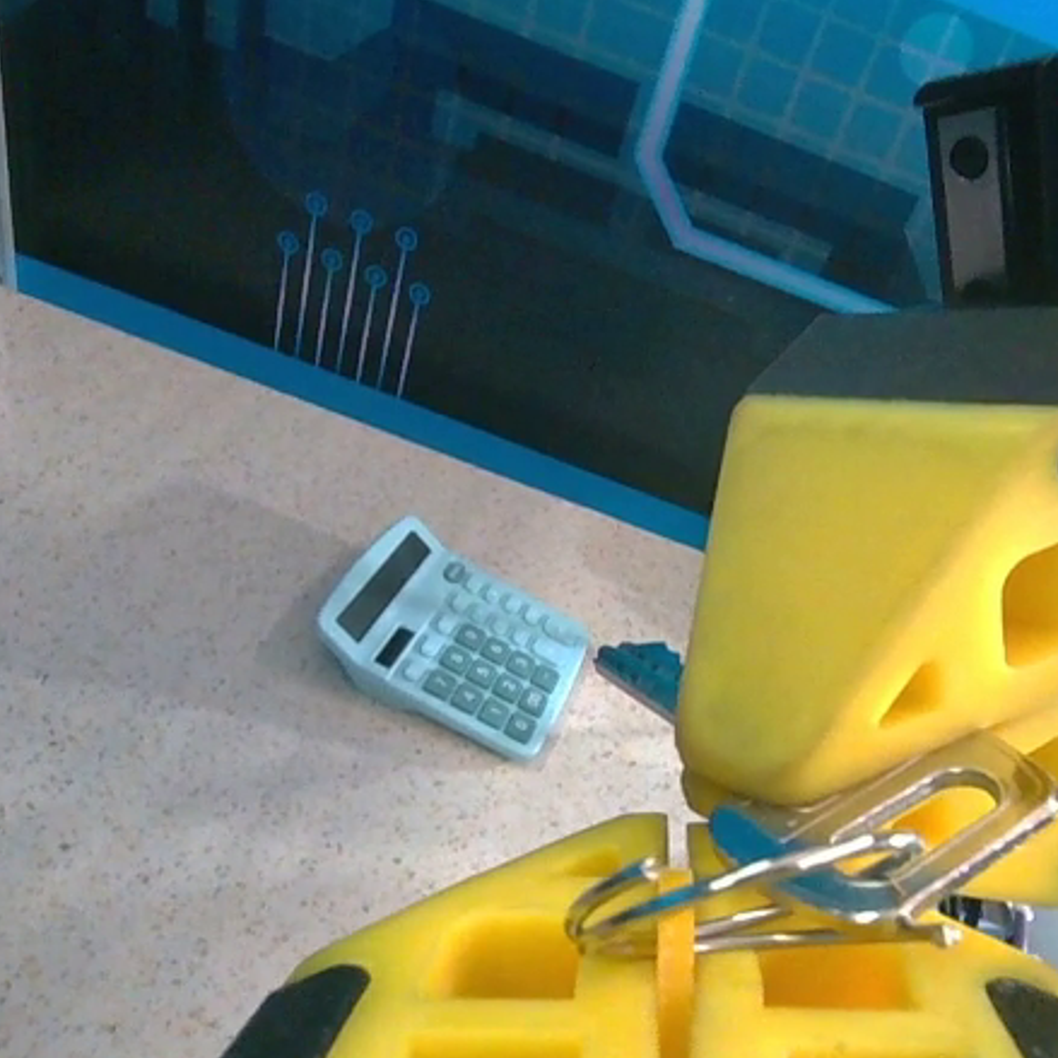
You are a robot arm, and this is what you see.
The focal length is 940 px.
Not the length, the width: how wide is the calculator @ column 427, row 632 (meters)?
About 0.147 meters, judging by the image.
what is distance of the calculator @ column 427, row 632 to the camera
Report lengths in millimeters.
Close to 548 millimeters.
